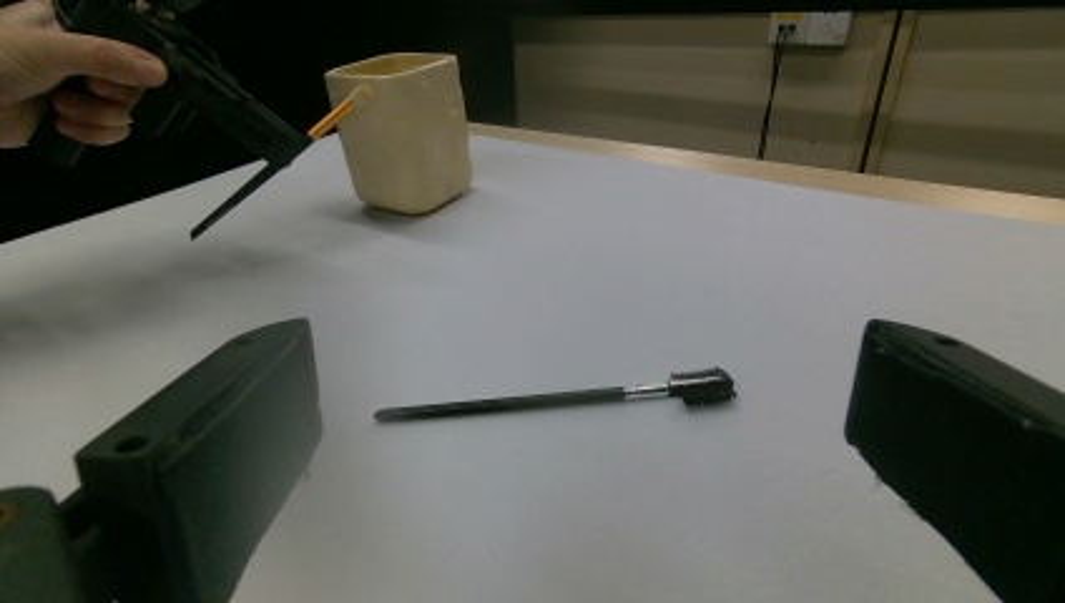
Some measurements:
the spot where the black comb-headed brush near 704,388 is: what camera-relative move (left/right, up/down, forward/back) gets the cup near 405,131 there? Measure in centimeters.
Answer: 16.9 cm right, 16.3 cm down, 16.0 cm back
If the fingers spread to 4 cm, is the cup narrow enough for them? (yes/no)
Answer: No
